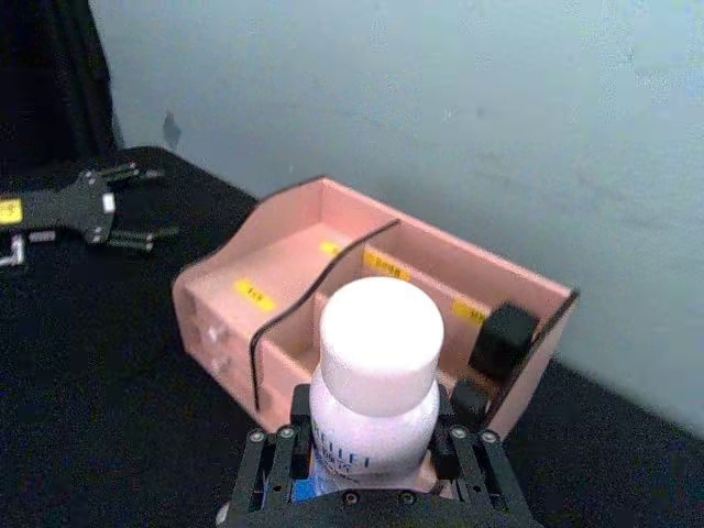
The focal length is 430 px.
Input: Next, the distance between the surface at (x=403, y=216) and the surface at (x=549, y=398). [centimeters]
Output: 22.3 cm
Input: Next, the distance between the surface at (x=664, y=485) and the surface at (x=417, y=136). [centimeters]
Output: 38.5 cm
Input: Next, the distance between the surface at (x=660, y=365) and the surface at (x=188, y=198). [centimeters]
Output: 65.4 cm
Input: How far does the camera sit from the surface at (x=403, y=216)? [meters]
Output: 0.409 m
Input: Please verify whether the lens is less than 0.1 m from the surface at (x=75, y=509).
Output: no
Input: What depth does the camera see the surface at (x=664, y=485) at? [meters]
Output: 0.345 m
